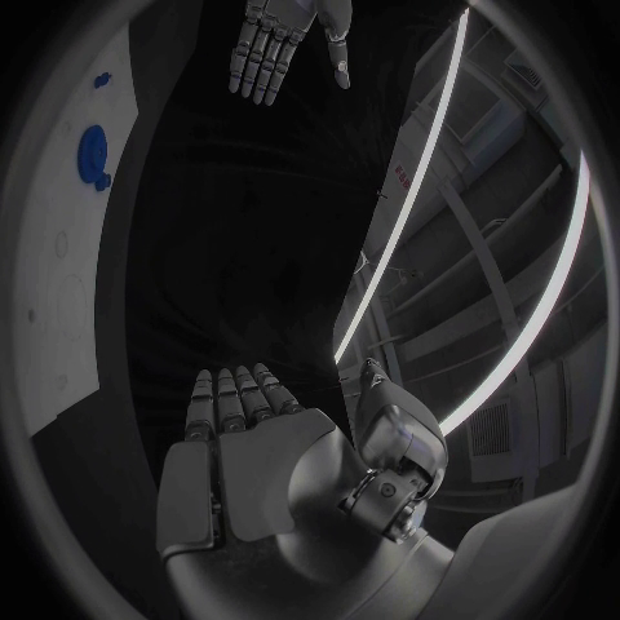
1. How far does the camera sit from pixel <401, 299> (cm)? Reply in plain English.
Pixel <401, 299> sits 259 cm from the camera.
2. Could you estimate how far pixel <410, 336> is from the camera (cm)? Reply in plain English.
The distance between the lens and pixel <410, 336> is 264 cm.
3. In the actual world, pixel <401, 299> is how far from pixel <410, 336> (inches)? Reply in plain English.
In the real scene, pixel <401, 299> and pixel <410, 336> are separated by 22 in, point to point.
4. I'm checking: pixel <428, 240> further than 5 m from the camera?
No.
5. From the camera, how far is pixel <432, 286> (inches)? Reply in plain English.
The camera is separated from pixel <432, 286> by 79 in.
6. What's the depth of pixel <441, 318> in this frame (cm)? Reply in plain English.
Relative to the camera, pixel <441, 318> sits at a depth of 218 cm.
